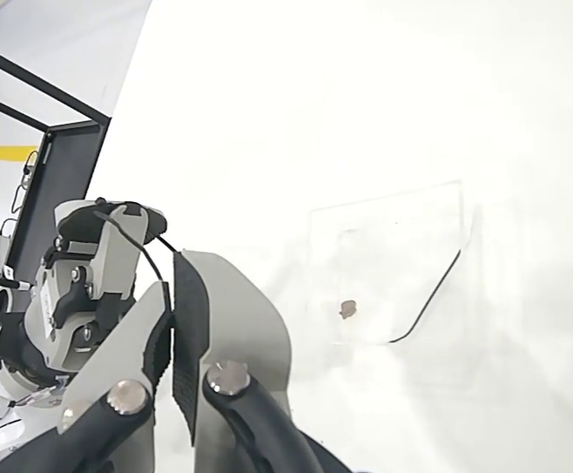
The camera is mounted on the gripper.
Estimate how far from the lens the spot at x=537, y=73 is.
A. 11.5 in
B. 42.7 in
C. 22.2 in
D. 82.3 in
A.
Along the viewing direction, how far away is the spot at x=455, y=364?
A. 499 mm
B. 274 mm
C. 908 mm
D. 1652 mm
B.
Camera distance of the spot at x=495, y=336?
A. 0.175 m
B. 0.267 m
B.
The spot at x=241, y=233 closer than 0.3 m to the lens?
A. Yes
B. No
B.
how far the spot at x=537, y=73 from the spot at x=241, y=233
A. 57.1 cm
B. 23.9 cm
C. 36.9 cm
B.
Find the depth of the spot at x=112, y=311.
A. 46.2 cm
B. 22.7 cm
B.
